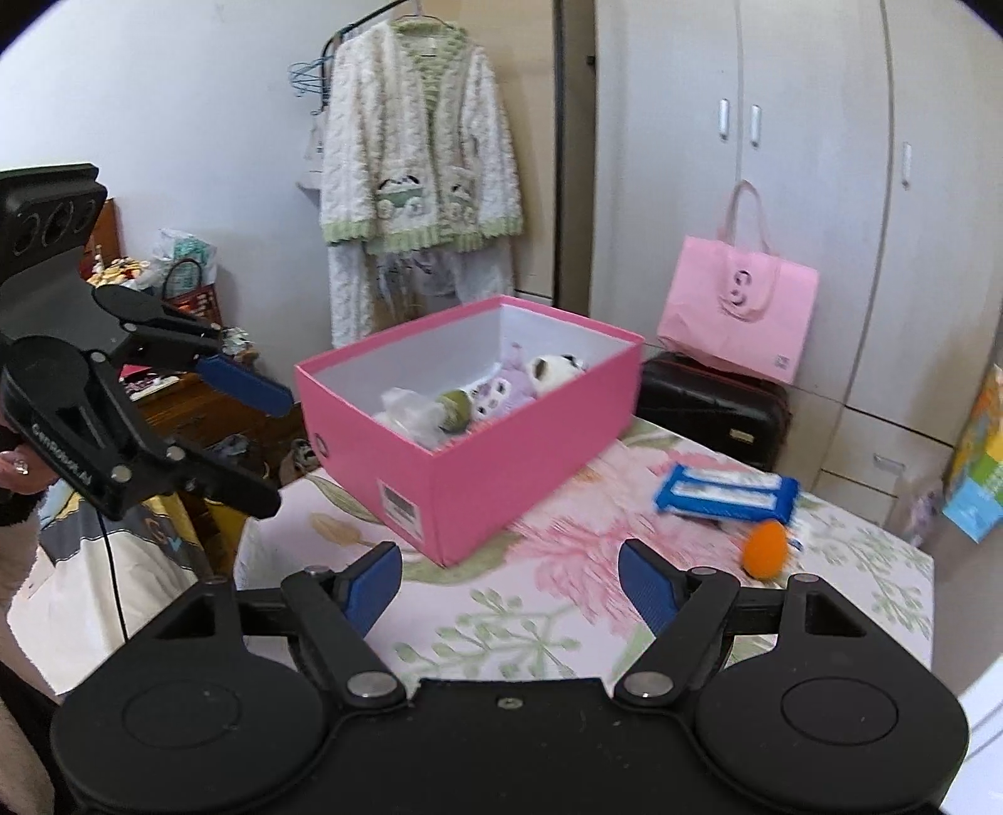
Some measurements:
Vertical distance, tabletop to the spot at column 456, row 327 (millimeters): 97
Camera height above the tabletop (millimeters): 269
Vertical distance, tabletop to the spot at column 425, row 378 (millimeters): 49
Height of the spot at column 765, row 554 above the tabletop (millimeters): 28
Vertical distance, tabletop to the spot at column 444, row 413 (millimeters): 47
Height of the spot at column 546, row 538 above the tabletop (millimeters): 0
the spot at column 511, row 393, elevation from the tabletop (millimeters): 63
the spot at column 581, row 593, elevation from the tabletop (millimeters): 0
